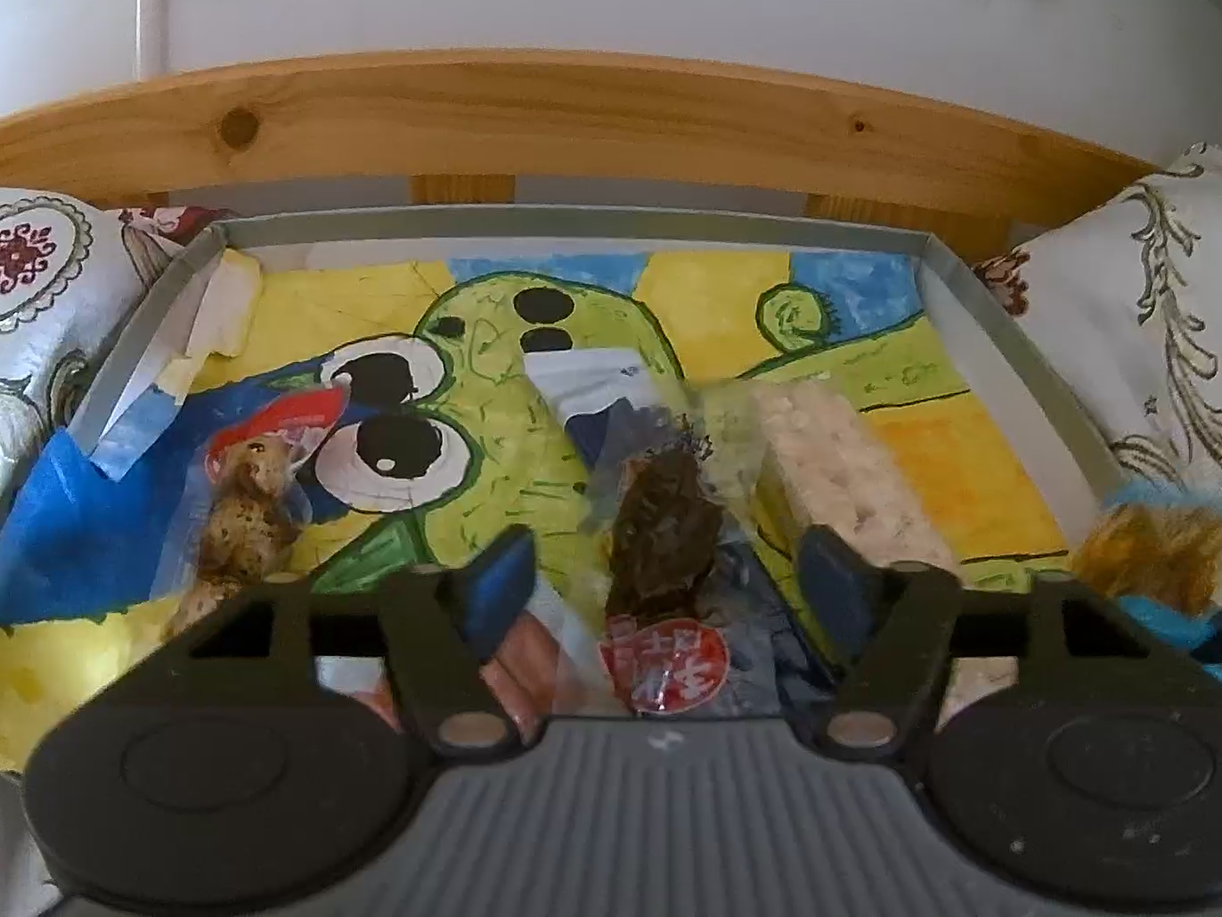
Q: Across, is the dark brown snack located at (664, 528) bigger than 5 cm?
A: Yes
B: No
A: B
Q: please estimate depth for the dark brown snack located at (664, 528)
A: 34.0 cm
B: 16.8 cm
A: B
